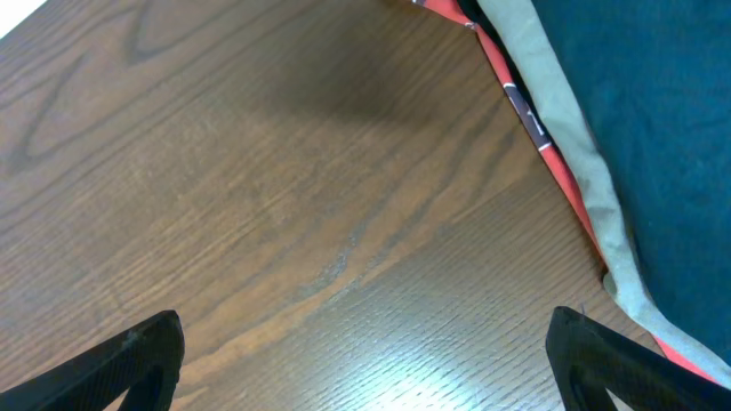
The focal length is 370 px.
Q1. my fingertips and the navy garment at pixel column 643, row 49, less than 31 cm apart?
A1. Yes.

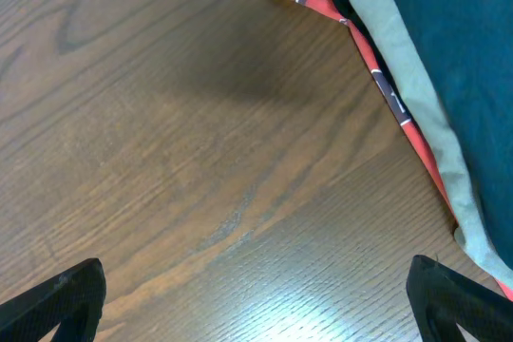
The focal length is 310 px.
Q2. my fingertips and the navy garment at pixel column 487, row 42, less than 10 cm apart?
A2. No.

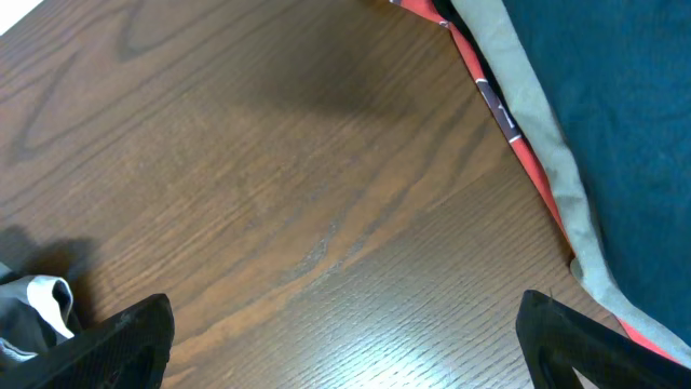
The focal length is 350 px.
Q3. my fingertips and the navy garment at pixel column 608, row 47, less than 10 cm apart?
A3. No.

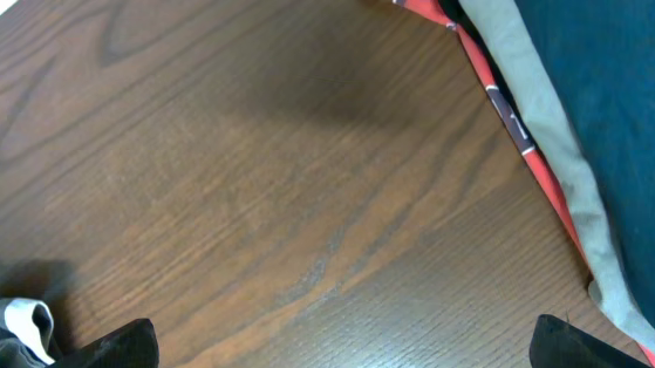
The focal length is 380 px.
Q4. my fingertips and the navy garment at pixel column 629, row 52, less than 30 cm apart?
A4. Yes.

